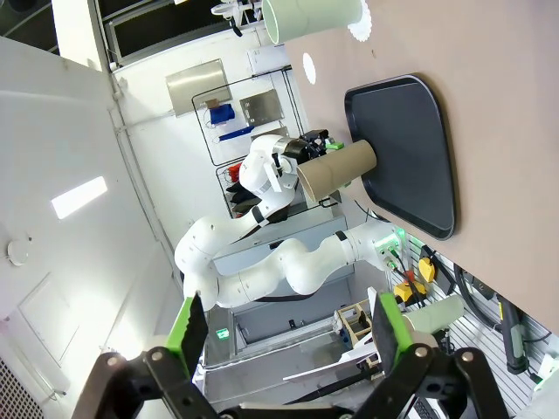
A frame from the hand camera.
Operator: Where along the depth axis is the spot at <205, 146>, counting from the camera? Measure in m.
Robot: Roughly 4.37 m.
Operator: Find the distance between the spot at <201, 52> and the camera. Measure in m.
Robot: About 4.00 m.
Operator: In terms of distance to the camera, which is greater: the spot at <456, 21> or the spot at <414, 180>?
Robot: The spot at <414, 180>, it's more distant.
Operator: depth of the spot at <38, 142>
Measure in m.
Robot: 2.42 m.
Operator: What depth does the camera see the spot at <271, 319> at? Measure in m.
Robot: Estimated at 4.80 m.
